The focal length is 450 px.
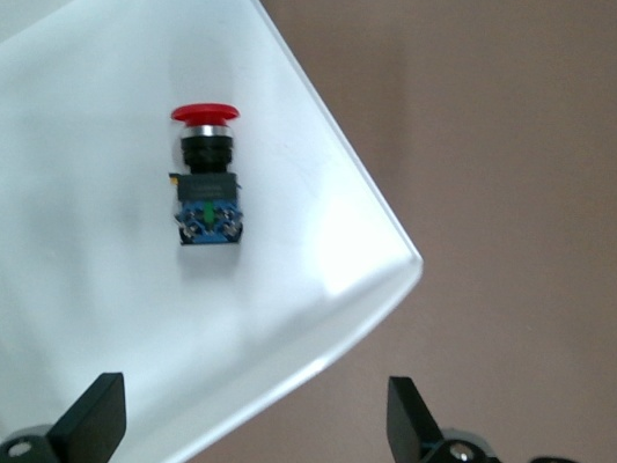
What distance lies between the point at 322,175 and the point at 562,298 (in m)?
0.296

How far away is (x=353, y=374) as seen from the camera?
426 millimetres

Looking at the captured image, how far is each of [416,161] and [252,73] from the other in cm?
20.1

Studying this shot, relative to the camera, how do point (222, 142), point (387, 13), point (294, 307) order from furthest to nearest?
point (387, 13), point (294, 307), point (222, 142)

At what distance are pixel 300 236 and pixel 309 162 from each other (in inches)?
1.85

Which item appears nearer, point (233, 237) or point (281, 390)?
point (281, 390)

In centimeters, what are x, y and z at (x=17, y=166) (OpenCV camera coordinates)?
(-18.1, -4.1, 26.8)

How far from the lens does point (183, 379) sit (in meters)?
0.277

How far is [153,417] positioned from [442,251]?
0.287m

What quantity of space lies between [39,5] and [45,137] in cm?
7.9

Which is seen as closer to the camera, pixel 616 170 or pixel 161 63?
pixel 161 63

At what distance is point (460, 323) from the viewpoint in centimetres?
43.1

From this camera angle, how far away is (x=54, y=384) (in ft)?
0.892

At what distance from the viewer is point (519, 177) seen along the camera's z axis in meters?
0.431

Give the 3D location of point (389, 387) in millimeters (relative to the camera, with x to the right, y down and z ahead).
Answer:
(26, 50, 144)

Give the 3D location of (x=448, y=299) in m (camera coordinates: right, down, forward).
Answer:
(0.132, 0.064, 0.429)

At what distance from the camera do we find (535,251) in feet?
1.422

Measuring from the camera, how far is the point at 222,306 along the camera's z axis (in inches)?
10.98

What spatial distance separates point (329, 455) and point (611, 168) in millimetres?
384

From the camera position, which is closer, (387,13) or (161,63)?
(161,63)

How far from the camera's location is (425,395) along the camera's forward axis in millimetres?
431

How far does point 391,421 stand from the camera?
0.470ft

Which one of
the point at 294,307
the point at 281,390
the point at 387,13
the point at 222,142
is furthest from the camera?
the point at 387,13
